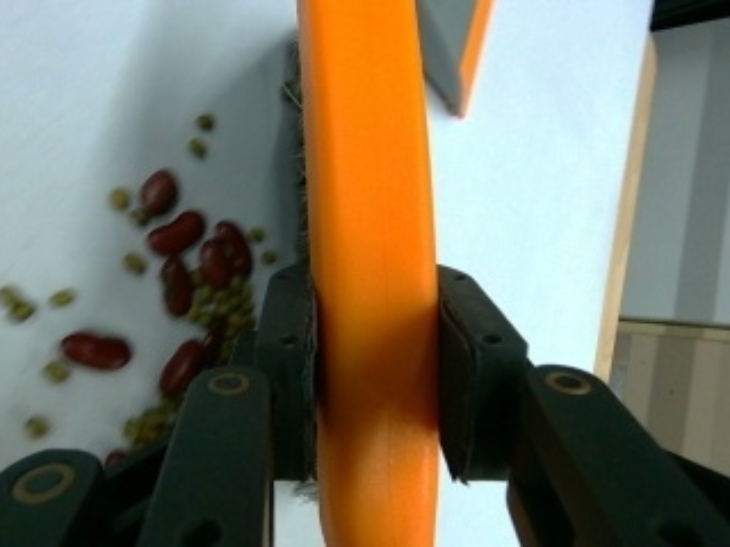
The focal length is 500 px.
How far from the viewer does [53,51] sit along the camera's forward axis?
4.19 inches

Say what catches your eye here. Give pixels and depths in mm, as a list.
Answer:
- orange brush [370, 229]: 82 mm

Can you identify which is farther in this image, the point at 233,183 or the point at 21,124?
the point at 233,183

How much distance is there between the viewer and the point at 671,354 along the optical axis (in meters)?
1.23

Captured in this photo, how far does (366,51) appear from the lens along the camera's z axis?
3.24 inches

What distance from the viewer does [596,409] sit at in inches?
2.61

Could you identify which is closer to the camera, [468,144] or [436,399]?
[436,399]

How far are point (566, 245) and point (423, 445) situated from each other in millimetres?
245

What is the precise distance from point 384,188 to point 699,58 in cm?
157.0

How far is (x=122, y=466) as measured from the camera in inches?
2.47

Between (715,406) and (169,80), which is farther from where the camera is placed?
(715,406)

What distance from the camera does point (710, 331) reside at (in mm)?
1180

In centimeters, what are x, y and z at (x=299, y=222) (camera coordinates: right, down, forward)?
(-2.1, -1.6, 15.7)

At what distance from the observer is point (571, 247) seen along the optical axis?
12.06 inches

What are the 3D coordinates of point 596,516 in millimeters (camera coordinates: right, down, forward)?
(23, 24, 51)

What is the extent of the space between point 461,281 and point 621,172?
31.7cm

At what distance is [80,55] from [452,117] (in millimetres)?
149

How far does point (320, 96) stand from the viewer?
0.08 m
